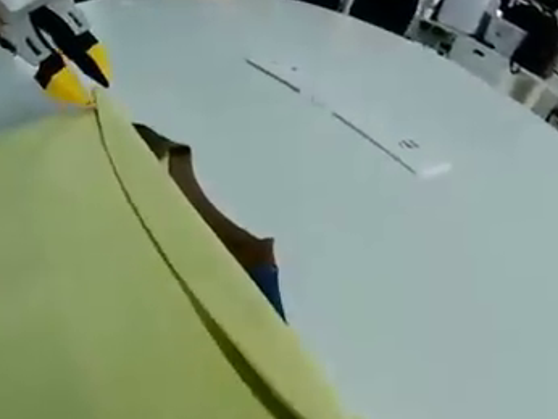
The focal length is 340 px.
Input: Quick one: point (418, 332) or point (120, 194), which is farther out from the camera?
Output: point (120, 194)
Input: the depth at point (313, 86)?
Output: about 15.5 in
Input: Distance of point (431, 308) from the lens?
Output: about 6.7 in
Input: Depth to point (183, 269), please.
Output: about 6.2 in
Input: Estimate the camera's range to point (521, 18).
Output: about 56.7 in
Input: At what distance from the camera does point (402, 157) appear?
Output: about 11.5 in
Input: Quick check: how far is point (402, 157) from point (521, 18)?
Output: about 81.6 in
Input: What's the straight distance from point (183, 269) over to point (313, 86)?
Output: about 12.0 in
